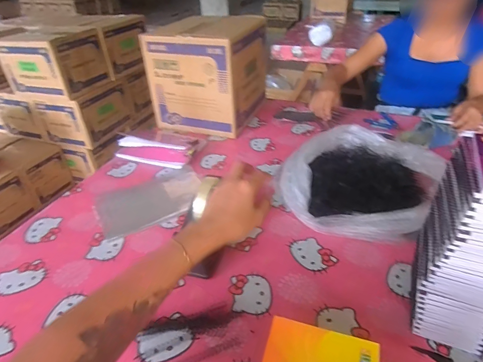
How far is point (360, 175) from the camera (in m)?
0.657
